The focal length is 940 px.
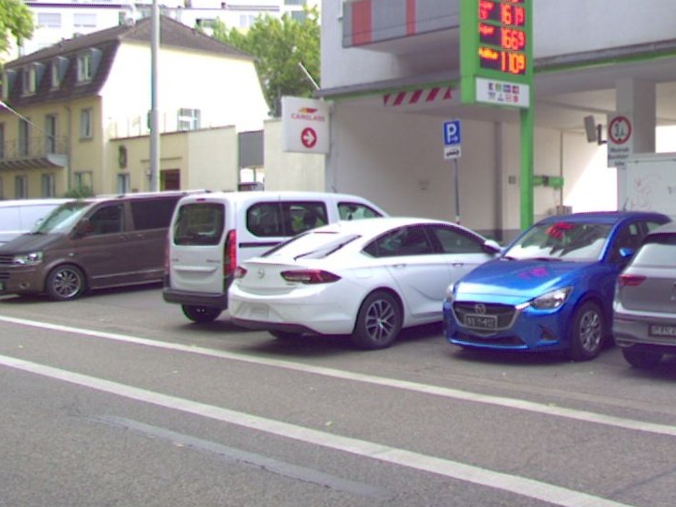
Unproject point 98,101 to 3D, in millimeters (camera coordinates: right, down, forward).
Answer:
(-12168, -7680, 50699)

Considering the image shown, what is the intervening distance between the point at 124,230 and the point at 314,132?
4.80 meters

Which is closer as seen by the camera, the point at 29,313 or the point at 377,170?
the point at 29,313

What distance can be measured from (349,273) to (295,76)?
167 feet

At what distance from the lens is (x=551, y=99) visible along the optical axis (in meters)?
19.7

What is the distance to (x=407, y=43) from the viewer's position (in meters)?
18.5

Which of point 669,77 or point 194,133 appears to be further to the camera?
point 194,133

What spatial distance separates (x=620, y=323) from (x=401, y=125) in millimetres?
15274

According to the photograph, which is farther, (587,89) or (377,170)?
(377,170)

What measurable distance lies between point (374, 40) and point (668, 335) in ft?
38.1

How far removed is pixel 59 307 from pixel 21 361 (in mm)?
7410

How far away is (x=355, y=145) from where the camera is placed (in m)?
22.3

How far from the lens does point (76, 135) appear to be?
173ft

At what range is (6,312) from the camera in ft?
58.4

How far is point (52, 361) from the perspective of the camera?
10867 millimetres

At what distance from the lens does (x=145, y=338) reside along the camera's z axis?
43.1 feet

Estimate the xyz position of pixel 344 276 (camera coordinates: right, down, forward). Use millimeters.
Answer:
(94, 240, 10552)

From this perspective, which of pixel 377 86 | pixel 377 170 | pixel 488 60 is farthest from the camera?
pixel 377 170

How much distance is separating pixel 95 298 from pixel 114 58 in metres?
33.9

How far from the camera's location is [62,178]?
53.4 meters

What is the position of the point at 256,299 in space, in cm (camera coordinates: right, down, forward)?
(-86, 49, 1078)

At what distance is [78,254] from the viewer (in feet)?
60.8

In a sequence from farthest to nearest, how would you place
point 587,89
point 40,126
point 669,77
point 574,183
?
point 40,126 → point 574,183 → point 587,89 → point 669,77
